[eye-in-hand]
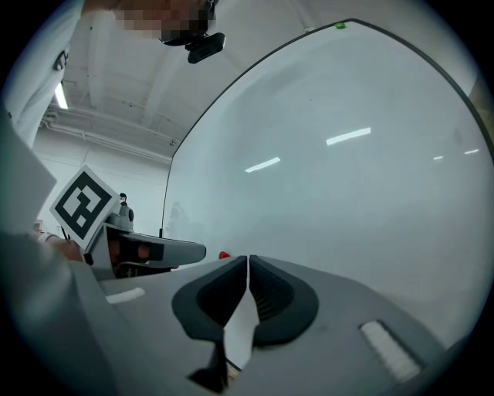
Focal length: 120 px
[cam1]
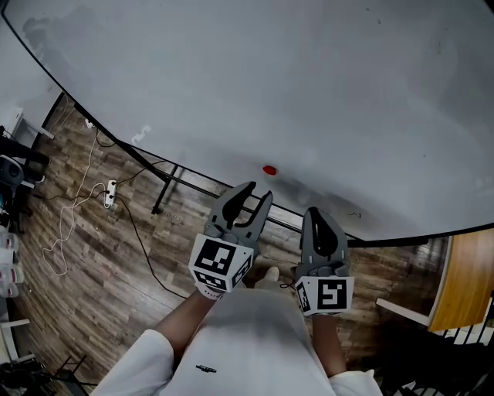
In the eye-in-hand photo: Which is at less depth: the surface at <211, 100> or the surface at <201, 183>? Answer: surface at <201, 183>
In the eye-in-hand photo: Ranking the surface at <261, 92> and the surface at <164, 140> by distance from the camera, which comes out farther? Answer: surface at <164, 140>
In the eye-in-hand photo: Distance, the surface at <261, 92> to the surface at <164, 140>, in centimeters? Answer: 348.4
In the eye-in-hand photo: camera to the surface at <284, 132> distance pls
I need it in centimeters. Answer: 16.1
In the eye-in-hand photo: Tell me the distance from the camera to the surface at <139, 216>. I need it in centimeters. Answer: 230.9
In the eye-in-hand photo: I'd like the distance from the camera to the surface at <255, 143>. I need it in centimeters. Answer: 19.9
